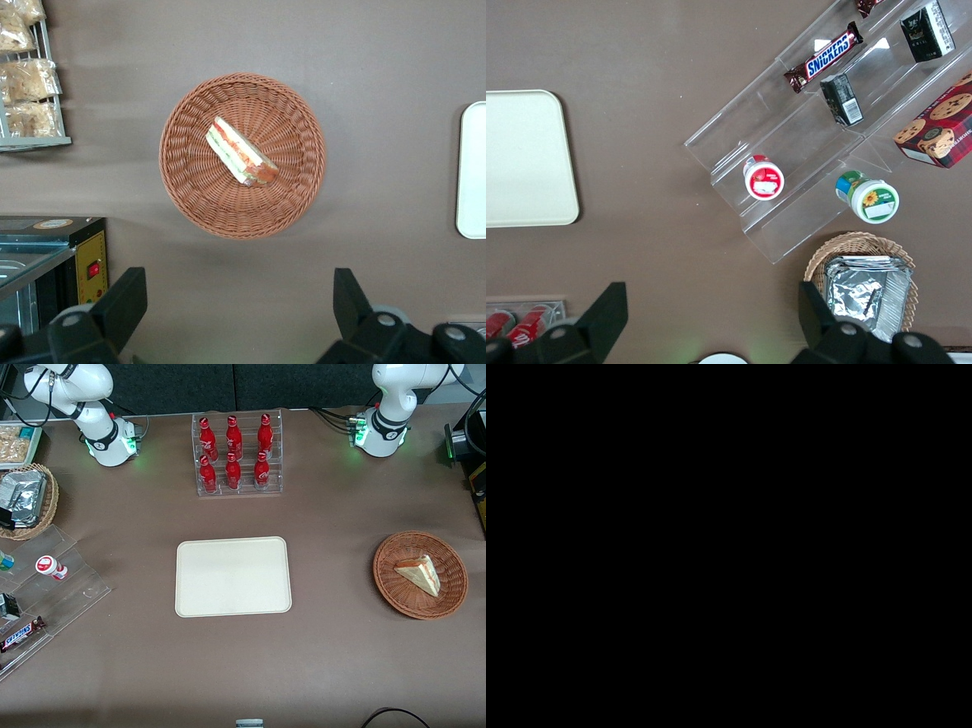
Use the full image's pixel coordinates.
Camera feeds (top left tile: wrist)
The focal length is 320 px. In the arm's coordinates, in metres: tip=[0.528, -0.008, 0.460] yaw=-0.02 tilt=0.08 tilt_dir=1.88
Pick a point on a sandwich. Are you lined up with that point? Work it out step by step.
Sandwich: at (240, 154)
Where the gripper would land: (263, 182)
Error right in the image ≈ -0.034 m
Error up in the image ≈ 0.047 m
Image right, in the arm's axes = (cos(yaw), sin(yaw)) = (cos(-0.02), sin(-0.02)) = (1.000, -0.020)
Image up, in the arm's axes = (-sin(yaw), cos(yaw)) = (0.020, 1.000)
Move = error right × image right + error up × image up = -0.034 × (1.000, -0.020) + 0.047 × (0.020, 1.000) = (-0.033, 0.048) m
Goal = tip + move = (0.528, -0.008) + (-0.033, 0.048) = (0.495, 0.040) m
Distance to move = √((-0.033)² + 0.048²) = 0.058 m
Lined up (within 0.02 m)? 0.058 ≥ 0.02, so no
